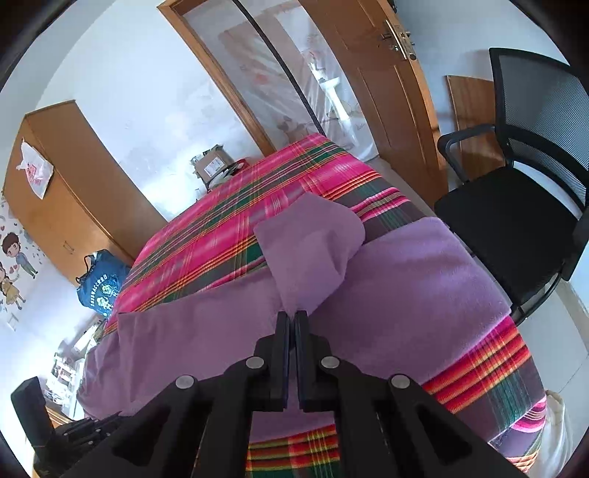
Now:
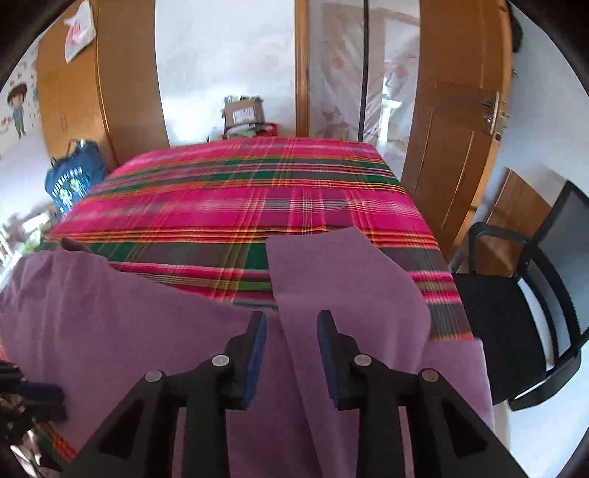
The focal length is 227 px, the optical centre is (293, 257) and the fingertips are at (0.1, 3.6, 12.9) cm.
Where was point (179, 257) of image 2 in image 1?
[206, 281]
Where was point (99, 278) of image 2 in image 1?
[157, 317]
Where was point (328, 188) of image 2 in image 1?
[288, 185]
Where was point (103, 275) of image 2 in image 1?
[159, 313]
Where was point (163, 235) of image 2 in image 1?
[191, 276]
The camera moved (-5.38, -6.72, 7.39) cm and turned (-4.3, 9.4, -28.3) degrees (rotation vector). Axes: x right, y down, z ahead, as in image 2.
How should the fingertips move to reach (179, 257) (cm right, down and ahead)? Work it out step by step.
In image 1: (206, 281)
Lens distortion: small
With the camera's turn undone = (206, 281) rotated by (4.3, -9.4, 28.3) degrees = (164, 208)
Disparity in y = 208 - 257 = -49 px
Pixels from centre = 208 - 257 = -49 px
Depth = (focal length * move down - pixels from centre * move ahead) / disparity = (227 * (-6.72) - (-49) * 7.39) / (-49) = (-1525.44 - (-362.11)) / (-49) = -1163.33 / (-49) = 23.7 cm
Right of the camera ~ -13.1 cm
Down from the camera ~ -0.1 cm
From the fingertips = (right, down, depth) - fingertips = (-13.1, -0.1, 23.7) - (0.1, 3.6, 12.9) = (-13.2, -3.7, 10.8) cm
Between the fingers? no
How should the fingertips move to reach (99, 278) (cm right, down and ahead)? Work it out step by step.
In image 1: (157, 317)
Lens distortion: too large to triangulate
Depth by eye ~ 18.5 cm
Right of the camera ~ -22.0 cm
Down from the camera ~ 2.4 cm
From the fingertips = (right, down, depth) - fingertips = (-22.0, 2.4, 18.5) - (0.1, 3.6, 12.9) = (-22.1, -1.2, 5.6) cm
Between the fingers? no
